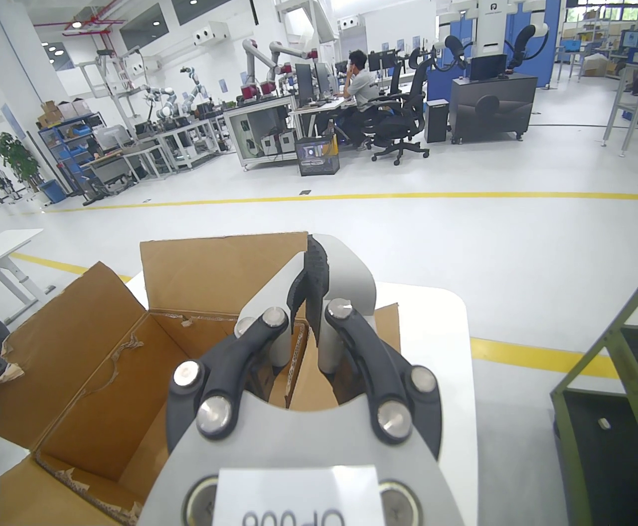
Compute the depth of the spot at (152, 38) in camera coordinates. About 5.2 m.
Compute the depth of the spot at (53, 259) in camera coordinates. About 2.5 m.
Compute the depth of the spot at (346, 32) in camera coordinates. About 4.9 m.
